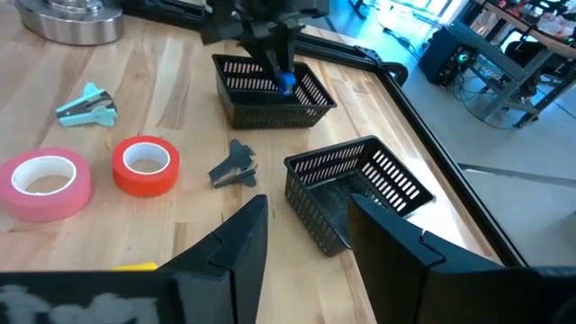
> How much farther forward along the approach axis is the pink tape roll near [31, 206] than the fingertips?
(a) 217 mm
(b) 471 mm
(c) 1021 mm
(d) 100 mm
d
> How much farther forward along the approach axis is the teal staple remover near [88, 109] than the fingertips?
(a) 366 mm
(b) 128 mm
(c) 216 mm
c
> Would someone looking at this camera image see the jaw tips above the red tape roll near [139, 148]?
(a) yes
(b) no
b
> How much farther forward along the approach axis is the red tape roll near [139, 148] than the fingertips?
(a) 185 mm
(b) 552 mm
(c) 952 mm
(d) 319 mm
a
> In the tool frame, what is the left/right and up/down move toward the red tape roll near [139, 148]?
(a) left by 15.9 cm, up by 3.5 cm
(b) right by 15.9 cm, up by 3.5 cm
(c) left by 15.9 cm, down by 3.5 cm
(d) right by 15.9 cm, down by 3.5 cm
c
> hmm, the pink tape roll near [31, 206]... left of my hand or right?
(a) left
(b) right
a
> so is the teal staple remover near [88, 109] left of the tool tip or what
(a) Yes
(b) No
a
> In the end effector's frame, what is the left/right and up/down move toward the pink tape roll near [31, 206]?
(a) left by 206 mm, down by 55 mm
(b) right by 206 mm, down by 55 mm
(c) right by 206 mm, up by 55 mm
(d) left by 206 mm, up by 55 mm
a
